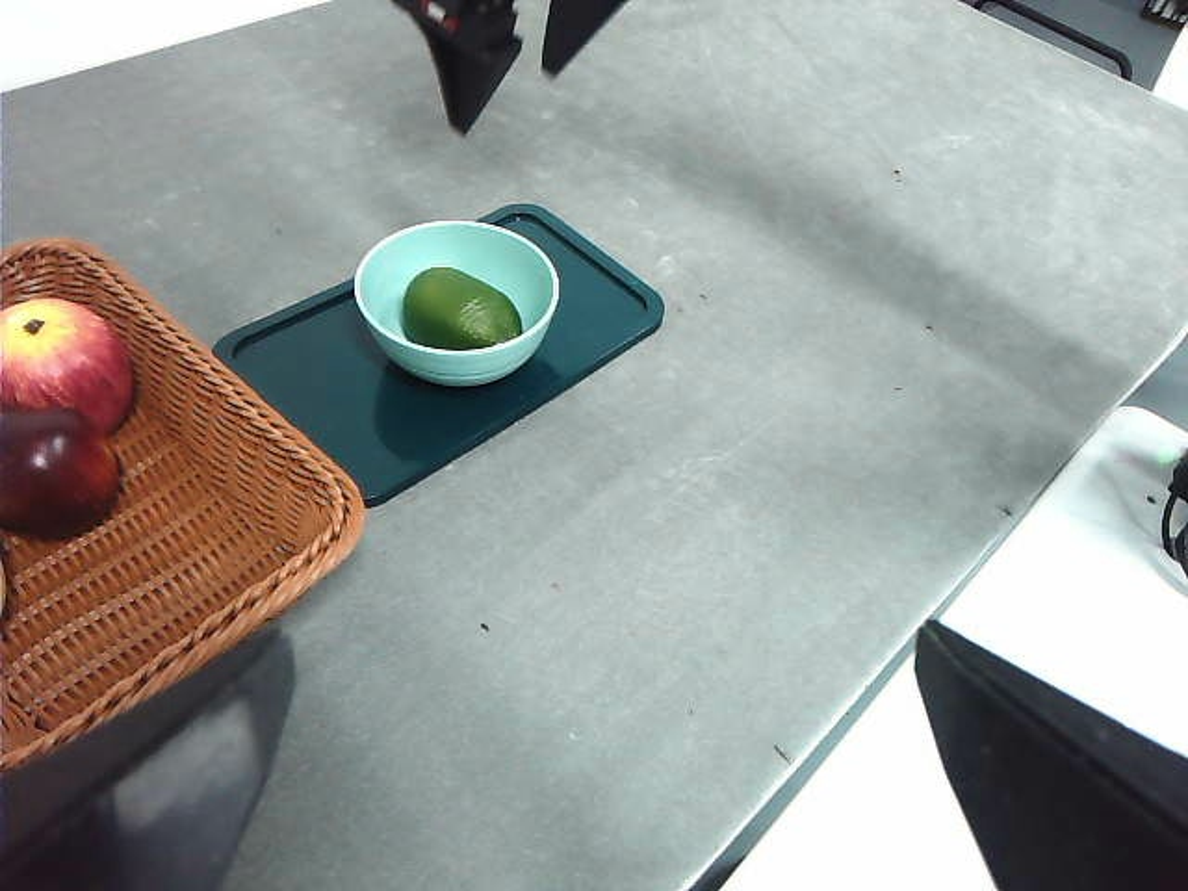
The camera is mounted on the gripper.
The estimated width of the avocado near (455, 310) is 0.069 m.
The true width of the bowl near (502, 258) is 0.118 m.
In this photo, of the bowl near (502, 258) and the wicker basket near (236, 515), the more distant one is the bowl.
